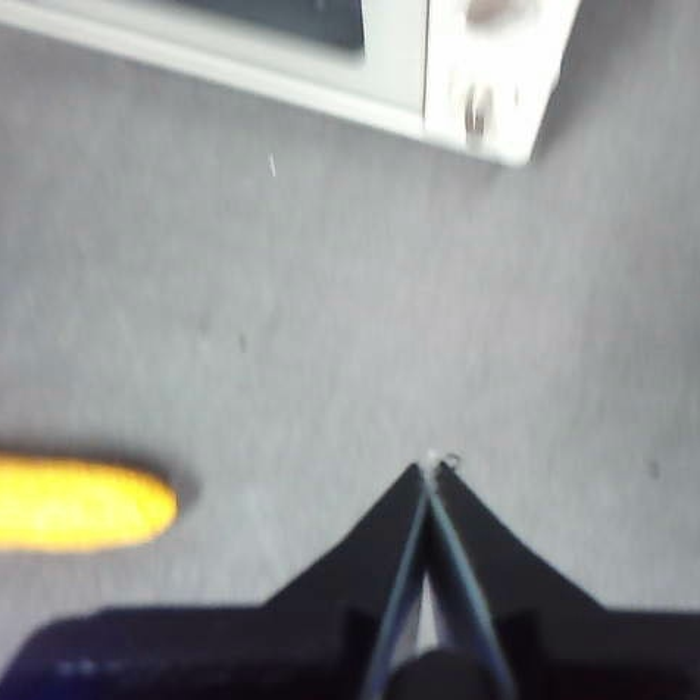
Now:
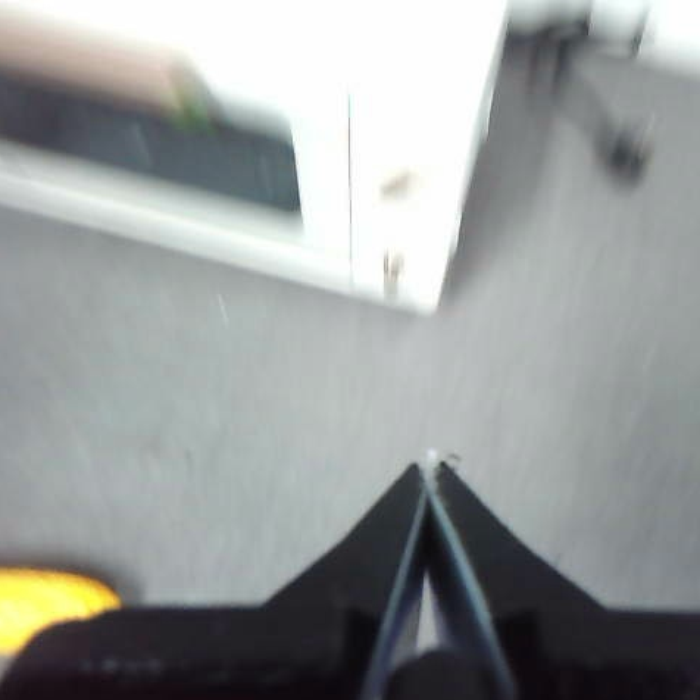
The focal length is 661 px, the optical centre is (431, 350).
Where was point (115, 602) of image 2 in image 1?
[170, 500]
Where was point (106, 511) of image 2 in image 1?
[155, 395]
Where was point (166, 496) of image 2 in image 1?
[219, 381]
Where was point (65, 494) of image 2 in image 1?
[109, 376]
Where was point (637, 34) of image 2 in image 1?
out of view
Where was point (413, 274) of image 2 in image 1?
[505, 124]
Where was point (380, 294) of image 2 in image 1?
[459, 144]
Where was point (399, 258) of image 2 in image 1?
[485, 103]
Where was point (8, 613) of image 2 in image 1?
[55, 512]
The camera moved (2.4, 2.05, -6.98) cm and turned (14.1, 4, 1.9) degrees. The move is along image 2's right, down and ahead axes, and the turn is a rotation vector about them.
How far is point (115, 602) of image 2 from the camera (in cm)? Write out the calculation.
Match in image 1: (170, 500)
Lens distortion: small
Without the rotation = (170, 500) rotated by (-14.1, -4, -1.9) degrees = (95, 705)
Disparity in y = 705 − 602 = 103 px
Pixels from centre = 705 − 350 = 355 px
Depth = (focal length × move down − pixels from centre × move ahead) / disparity = (661 × 2.05 − 355 × (-6.98)) / 103 = (1355.05 − (-2477.9)) / 103 = 3832.95 / 103 = 37.2 cm
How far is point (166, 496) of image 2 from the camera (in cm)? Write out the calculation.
Match in image 1: (219, 381)
Lens distortion: small
Without the rotation = (219, 381) rotated by (-14.1, -4, -1.9) degrees = (160, 561)
Disparity in y = 561 − 496 = 65 px
Pixels from centre = 561 − 350 = 211 px
Depth = (focal length × move down − pixels from centre × move ahead) / disparity = (661 × 2.05 − 211 × (-6.98)) / 65 = (1355.05 − (-1472.78)) / 65 = 2827.83 / 65 = 43.5 cm
